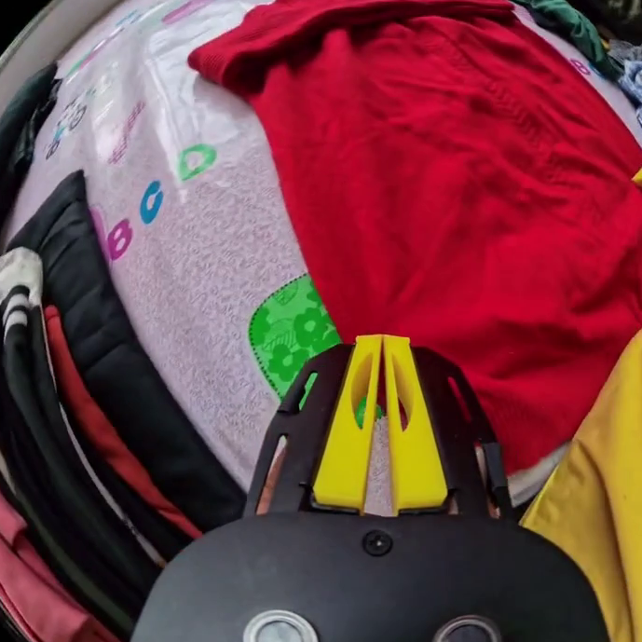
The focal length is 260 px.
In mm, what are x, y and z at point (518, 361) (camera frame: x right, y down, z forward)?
(175, 34, 188)

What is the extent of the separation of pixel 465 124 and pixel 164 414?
0.448 meters

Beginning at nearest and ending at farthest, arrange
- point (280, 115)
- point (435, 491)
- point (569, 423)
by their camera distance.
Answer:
point (435, 491), point (569, 423), point (280, 115)

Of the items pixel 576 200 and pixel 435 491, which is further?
pixel 576 200

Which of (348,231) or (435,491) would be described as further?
(348,231)

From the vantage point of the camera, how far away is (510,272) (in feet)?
0.651

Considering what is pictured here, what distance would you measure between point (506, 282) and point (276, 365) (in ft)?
0.731

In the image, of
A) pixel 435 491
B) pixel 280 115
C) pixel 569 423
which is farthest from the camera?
pixel 280 115

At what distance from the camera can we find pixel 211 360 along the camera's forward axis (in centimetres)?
24.5

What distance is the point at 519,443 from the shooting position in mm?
177

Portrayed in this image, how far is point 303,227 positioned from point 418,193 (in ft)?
0.370

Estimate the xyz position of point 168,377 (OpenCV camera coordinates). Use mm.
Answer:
(-166, 56, 255)

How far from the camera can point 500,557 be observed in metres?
0.031

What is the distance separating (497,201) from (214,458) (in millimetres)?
388

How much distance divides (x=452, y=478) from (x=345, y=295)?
0.181 metres

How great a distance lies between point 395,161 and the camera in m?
0.226

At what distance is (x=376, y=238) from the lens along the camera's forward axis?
22.4 cm

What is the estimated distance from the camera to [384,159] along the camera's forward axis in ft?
0.747

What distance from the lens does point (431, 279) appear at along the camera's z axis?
0.212 metres

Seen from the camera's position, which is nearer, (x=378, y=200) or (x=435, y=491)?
(x=435, y=491)

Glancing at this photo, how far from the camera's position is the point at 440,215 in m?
0.216

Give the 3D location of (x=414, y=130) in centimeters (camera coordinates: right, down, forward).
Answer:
(8.7, -20.2, 22.3)

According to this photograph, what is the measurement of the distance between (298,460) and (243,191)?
0.267 meters
